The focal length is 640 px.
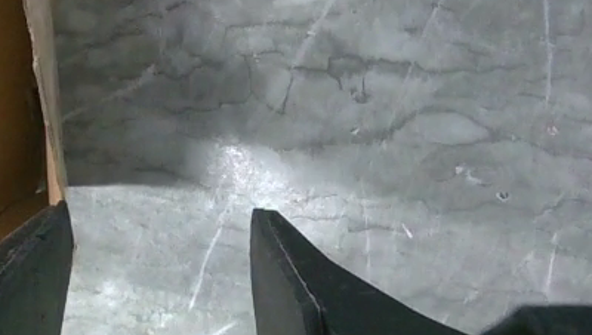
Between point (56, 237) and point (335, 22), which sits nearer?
point (56, 237)

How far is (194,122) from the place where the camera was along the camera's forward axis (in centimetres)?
17.8

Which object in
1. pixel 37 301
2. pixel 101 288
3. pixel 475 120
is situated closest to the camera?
pixel 37 301

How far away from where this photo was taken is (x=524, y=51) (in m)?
0.151

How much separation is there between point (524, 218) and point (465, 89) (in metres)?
0.034

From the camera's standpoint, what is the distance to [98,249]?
0.204m

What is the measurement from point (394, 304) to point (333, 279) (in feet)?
0.038

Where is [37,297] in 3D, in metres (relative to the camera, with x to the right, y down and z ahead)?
(-0.046, 0.023, 0.109)

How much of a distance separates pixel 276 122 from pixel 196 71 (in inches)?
1.02

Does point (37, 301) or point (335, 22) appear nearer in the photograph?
point (37, 301)

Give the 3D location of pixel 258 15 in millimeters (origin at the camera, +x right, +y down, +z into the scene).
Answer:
(-10, -39, 163)

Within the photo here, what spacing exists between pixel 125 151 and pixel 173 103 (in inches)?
0.93

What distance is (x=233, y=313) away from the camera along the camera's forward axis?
0.645 ft

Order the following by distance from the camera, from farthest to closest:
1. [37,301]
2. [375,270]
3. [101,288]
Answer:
[101,288], [375,270], [37,301]

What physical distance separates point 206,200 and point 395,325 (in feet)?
0.365

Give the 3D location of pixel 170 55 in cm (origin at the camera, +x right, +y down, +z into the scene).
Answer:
(-3.5, -3.1, 17.3)

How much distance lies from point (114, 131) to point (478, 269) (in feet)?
0.349

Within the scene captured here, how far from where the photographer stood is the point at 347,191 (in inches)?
6.83

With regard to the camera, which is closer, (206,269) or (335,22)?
(335,22)

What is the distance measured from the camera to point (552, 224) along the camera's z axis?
163mm

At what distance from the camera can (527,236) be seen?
0.542ft

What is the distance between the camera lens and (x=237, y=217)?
185mm

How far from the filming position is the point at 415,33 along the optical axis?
15.5cm
